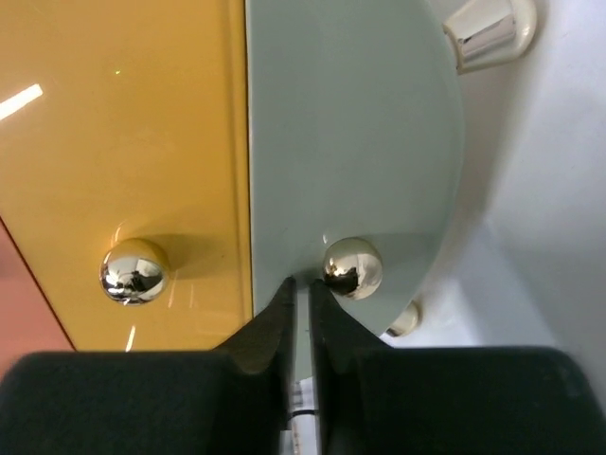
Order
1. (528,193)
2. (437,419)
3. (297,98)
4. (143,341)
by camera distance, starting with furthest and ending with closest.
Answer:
(143,341) > (528,193) > (297,98) > (437,419)

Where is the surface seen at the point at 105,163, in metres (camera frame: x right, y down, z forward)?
(-0.061, -0.020, 0.110)

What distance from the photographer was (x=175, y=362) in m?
0.033

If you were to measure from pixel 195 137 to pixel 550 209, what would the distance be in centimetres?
11.4

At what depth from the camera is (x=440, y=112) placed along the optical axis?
112mm

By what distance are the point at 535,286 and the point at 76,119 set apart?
0.153m

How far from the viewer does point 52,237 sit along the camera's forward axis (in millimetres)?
122

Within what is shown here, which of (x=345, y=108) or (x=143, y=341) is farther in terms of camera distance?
(x=143, y=341)

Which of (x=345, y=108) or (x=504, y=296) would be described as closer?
(x=345, y=108)

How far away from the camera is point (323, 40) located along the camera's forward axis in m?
0.097

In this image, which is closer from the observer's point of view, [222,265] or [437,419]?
[437,419]

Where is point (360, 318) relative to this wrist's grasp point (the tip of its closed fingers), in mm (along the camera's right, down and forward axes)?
(24, 15, 10)

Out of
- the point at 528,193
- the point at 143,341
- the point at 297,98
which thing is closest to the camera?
the point at 297,98

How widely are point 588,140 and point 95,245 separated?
6.17 inches

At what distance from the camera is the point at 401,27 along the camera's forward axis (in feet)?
0.319

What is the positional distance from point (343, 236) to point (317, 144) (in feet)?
0.119

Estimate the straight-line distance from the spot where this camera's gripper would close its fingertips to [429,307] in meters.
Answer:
0.091

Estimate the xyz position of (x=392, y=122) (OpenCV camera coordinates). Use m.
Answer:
(0.025, -0.033, 0.112)

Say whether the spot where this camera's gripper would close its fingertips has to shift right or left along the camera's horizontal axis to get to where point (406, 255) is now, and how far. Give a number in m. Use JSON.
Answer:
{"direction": "right", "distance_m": 0.040}

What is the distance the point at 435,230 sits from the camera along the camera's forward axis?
139 mm

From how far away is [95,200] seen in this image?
0.116 m

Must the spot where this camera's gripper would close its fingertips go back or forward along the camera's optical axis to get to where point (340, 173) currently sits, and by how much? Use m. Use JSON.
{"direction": "back", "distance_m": 0.029}

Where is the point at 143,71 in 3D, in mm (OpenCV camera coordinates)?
(-44, -42, 97)

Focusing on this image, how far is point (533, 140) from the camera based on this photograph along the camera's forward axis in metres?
0.125

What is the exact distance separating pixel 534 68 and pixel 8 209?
0.574 feet

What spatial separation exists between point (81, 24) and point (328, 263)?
9.8 cm

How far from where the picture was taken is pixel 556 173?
117 millimetres
